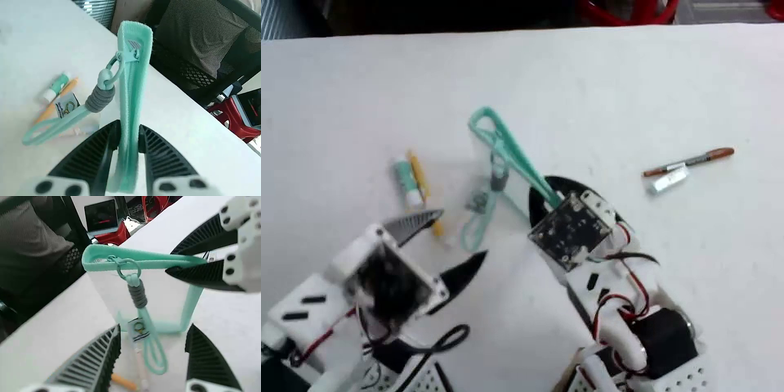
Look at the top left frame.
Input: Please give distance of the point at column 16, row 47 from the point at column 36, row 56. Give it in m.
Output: 0.039 meters
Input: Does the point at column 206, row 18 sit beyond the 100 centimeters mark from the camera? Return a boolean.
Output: False
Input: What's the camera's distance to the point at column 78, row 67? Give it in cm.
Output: 40.2 centimeters
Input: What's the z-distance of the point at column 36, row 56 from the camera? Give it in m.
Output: 0.368 meters
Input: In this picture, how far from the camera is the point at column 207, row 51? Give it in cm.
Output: 74.6 centimeters
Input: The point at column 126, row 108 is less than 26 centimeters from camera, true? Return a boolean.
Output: True
